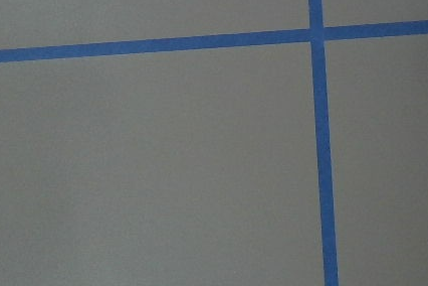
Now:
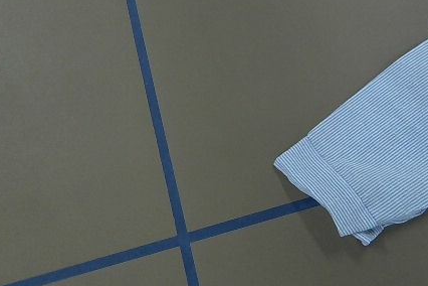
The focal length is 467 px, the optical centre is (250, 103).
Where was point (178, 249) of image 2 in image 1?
[308, 44]
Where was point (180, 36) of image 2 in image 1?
out of view
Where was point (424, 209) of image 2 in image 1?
out of view
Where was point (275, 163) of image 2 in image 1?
out of view
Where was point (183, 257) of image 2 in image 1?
[313, 55]
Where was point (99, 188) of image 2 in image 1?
out of view
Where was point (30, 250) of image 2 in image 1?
[124, 9]
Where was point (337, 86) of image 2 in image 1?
out of view
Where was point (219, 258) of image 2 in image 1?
[359, 66]
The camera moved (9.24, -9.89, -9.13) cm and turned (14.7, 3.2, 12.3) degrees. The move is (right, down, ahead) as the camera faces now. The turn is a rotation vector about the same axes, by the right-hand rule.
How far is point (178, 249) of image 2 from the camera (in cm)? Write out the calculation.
In image 1: (308, 44)
Lens distortion: small
With the camera's turn undone = (308, 44) rotated by (-14.7, -3.2, -12.3) degrees = (281, 155)
Shift in x = 281 − 178 = 103 px
Pixels from centre = 281 − 250 = 31 px
Depth = (focal length × move right − pixels from centre × move ahead) / shift = (467 × 9.24 − 31 × (-9.13)) / 103 = (4315.08 − (-283.03)) / 103 = 4598.11 / 103 = 44.6 cm
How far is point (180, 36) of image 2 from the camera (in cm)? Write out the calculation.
In image 1: out of view, so can't triangulate
Estimated depth ≈ 50.8 cm
